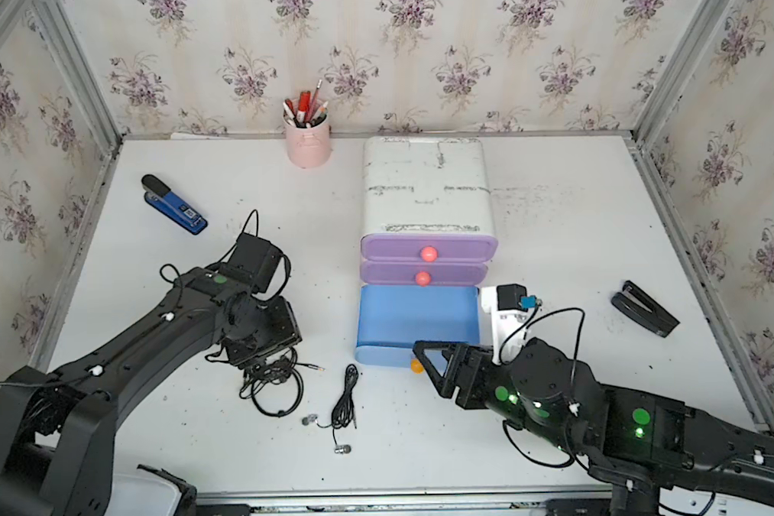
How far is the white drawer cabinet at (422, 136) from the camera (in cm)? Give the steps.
Opposite edges: (364, 137), (480, 136)
Real size: about 18.9 cm
Size in pixels = sqrt((480 - 364)^2 + (137 - 136)^2) = 116 px
Focal length: about 560 px
Depth = focal length * real size / size in pixels = 560 * 18.9 / 116 = 91.2 cm
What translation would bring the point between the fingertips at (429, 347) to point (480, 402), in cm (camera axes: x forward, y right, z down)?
-8.3, 4.8, 3.9
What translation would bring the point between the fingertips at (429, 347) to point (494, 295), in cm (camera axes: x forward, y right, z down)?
-5.7, 6.9, -7.7
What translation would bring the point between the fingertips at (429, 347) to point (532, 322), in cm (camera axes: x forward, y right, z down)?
-8.9, 10.4, -5.3
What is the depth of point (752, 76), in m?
0.954
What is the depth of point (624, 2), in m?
1.043
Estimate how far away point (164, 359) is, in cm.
65.6
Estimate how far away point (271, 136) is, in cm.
125.9
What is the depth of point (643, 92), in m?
1.197
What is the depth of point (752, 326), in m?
0.957
